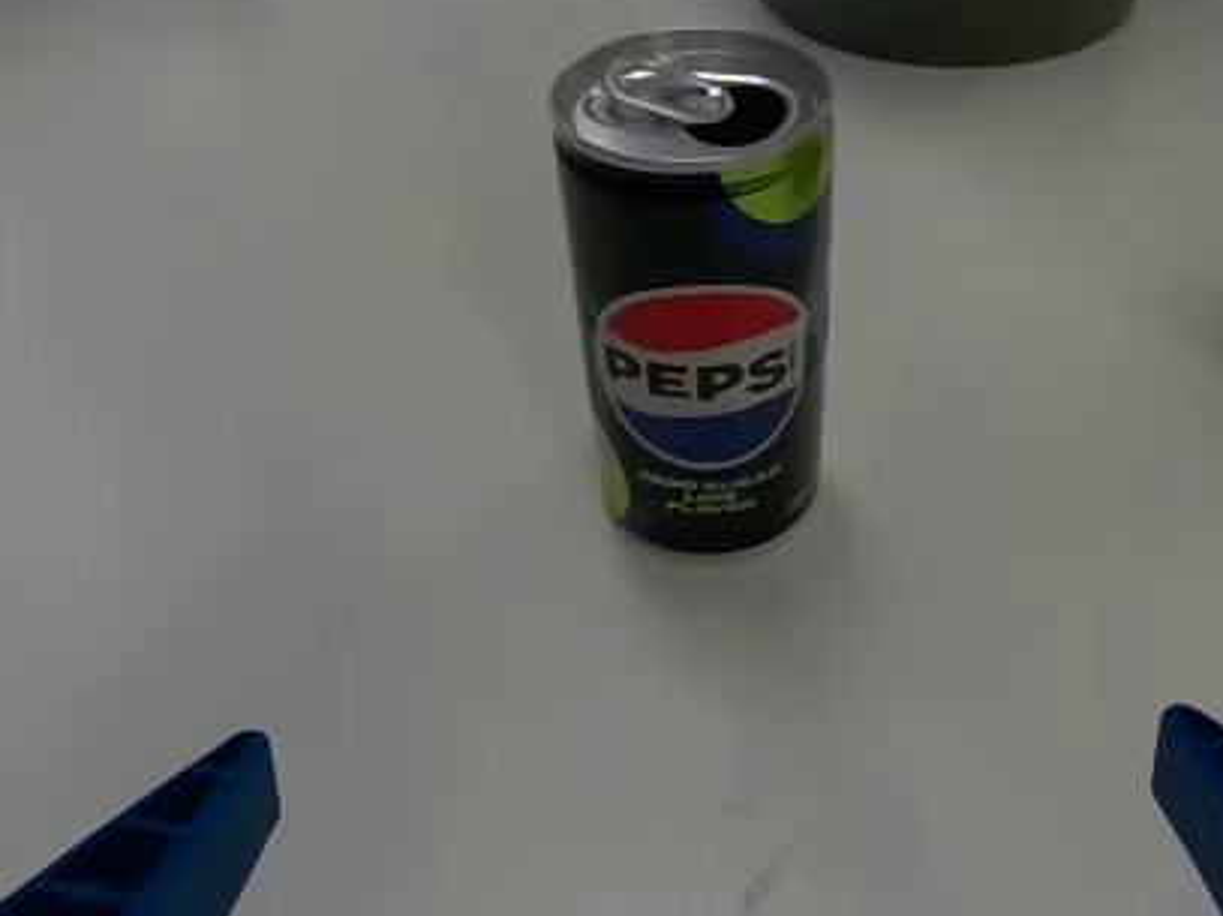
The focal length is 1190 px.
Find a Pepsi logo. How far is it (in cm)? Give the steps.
Position in the image: (689, 373)
Endpoints: (602, 378), (800, 378)
Apparent span = 800 − 602 = 198 px
True span ≈ 4.0 cm
Depth = focal length × true span / apparent span = 1190 × 4.0 / 198 = 24.0 cm
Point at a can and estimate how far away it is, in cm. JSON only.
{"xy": [698, 208], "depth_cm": 20.7}
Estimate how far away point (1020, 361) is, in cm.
31.8
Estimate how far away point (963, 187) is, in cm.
38.2
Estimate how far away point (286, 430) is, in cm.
29.9
